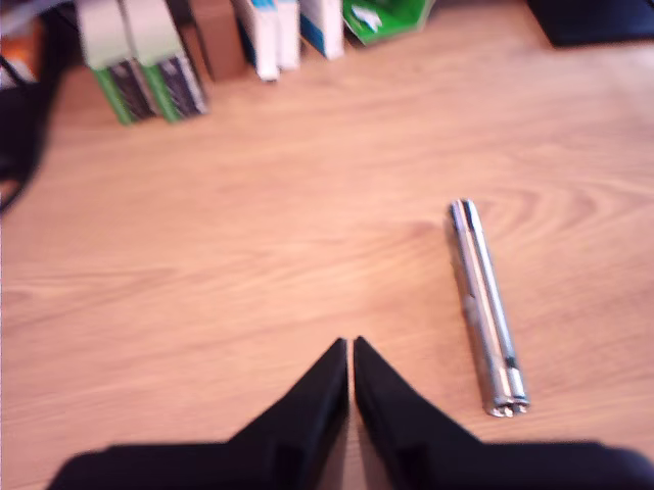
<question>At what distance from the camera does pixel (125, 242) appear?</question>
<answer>Approx. 279 mm.</answer>
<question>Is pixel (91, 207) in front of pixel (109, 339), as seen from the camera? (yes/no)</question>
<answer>No.</answer>
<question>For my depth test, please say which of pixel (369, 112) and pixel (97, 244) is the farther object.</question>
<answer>Pixel (369, 112).</answer>
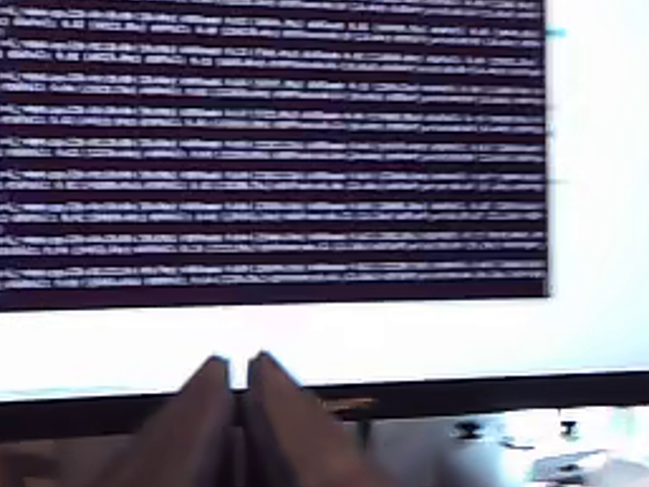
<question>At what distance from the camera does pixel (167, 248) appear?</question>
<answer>Approx. 550 mm.</answer>
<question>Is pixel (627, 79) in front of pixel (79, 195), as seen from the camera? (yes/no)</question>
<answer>No.</answer>
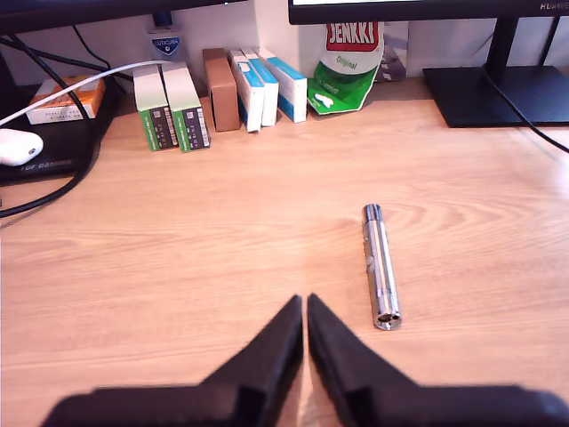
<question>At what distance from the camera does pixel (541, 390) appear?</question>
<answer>Approx. 220 mm.</answer>
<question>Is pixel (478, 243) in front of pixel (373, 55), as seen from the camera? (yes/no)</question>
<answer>Yes.</answer>
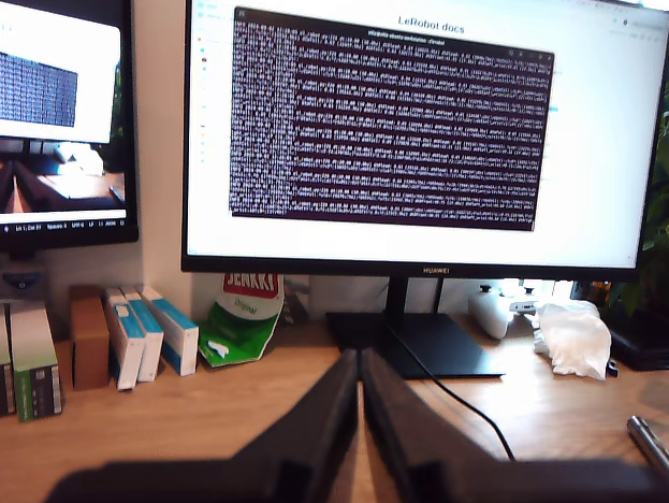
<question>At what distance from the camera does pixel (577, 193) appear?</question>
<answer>Approx. 575 mm.</answer>
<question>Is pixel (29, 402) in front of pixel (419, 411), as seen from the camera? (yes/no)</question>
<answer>No.</answer>
